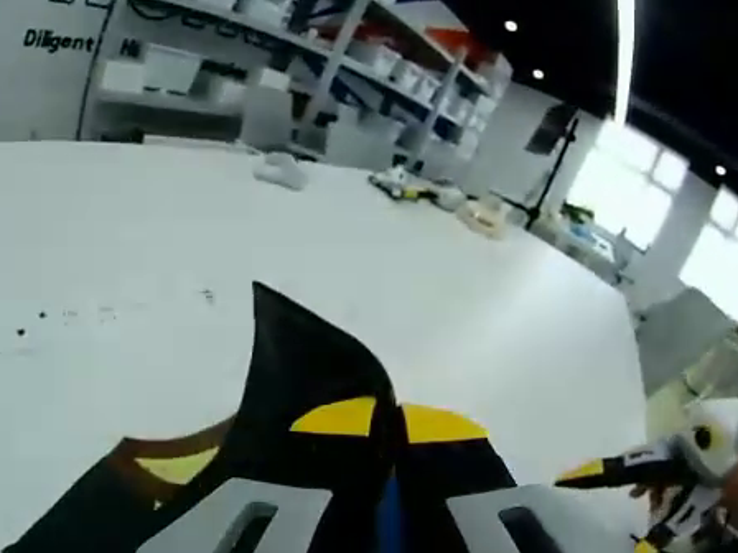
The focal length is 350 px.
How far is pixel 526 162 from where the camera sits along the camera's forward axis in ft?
16.661

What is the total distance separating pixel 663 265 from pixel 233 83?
19.782 feet

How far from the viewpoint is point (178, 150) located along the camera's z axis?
749mm

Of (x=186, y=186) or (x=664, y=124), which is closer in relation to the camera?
(x=186, y=186)

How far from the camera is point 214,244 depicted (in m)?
0.474

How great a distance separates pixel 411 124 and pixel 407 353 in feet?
11.897

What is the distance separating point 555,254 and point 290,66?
8.147 ft

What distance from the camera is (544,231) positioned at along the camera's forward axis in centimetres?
276.2

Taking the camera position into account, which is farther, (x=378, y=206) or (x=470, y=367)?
(x=378, y=206)

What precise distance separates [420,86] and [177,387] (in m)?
3.388

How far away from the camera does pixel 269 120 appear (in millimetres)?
1929

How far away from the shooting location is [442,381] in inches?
16.16

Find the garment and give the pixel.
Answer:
[294,395]

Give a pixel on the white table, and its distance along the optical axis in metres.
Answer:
[186,247], 0.436 metres

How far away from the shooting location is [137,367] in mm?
251

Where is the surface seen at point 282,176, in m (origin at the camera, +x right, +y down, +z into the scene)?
(-0.212, -0.238, 0.808)

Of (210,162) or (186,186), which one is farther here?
(210,162)

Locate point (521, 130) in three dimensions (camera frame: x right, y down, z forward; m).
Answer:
(2.534, -2.404, 5.071)

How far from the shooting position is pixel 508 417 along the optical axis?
38.3 cm
